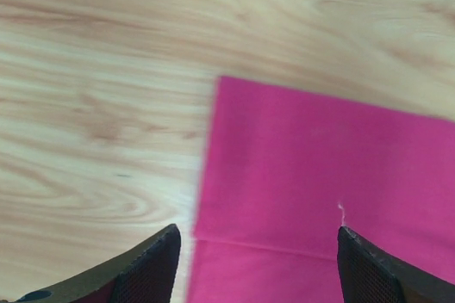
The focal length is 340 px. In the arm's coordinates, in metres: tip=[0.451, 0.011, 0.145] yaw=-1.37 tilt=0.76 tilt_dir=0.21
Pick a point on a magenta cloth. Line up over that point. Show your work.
Magenta cloth: pixel (435, 190)
Going straight down, the gripper lands at: (260, 199)
Offset right in the picture ≈ 0.146 m
Offset up in the picture ≈ 0.007 m
Picture right, in the arm's axes = (cos(yaw), sin(yaw)) = (cos(-1.37), sin(-1.37)) = (0.199, -0.980)
Picture up, in the arm's axes = (-sin(yaw), cos(yaw)) = (0.980, 0.199)
Move = offset right × picture right + offset up × picture up = 0.146 × (0.199, -0.980) + 0.007 × (0.980, 0.199) = (0.036, -0.142) m
New position = tip + move = (0.451, 0.011) + (0.036, -0.142) = (0.487, -0.131) m
Distance to move = √(0.036² + (-0.142)²) = 0.146 m
Already lined up (within 0.02 m)? 0.146 ≥ 0.02, so no
